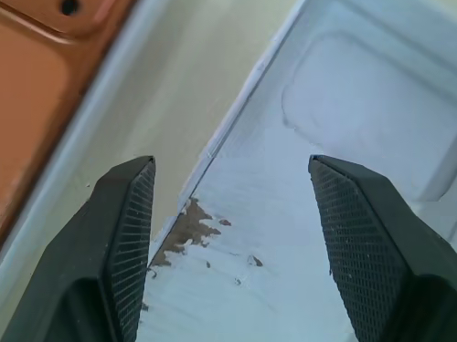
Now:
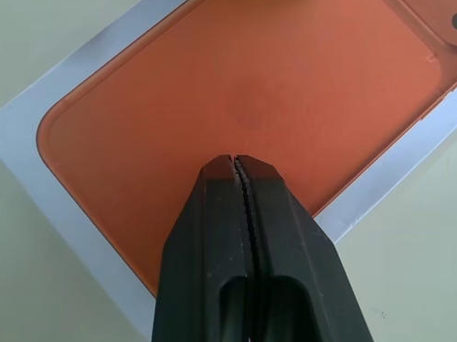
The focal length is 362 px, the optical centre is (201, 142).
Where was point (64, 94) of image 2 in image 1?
out of view
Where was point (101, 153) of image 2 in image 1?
out of view
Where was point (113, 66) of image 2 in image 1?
out of view
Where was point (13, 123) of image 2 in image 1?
out of view
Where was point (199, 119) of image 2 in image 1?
out of view
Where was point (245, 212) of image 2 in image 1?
on the gripper
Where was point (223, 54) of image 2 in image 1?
out of view
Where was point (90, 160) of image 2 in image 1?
out of view
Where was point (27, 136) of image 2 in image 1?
out of view
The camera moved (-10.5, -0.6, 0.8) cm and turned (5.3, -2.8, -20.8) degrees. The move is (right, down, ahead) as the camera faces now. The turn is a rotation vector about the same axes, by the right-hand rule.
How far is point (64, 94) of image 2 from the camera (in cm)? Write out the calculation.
Match in image 1: out of view, so can't triangulate
Depth: about 10.4 cm
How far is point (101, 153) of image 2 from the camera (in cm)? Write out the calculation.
Match in image 1: out of view, so can't triangulate
Depth: about 10.0 cm
